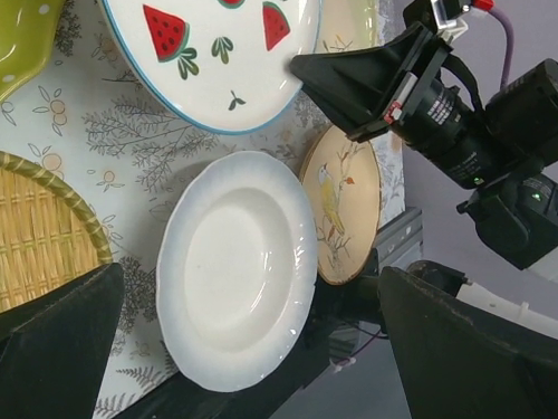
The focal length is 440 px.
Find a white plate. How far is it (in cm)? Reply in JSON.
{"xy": [237, 263], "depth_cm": 41.6}
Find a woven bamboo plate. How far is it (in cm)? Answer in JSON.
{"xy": [1, 234], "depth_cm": 25.4}
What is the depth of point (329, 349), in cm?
58.2
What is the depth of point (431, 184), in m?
0.773
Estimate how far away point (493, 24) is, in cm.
63.5
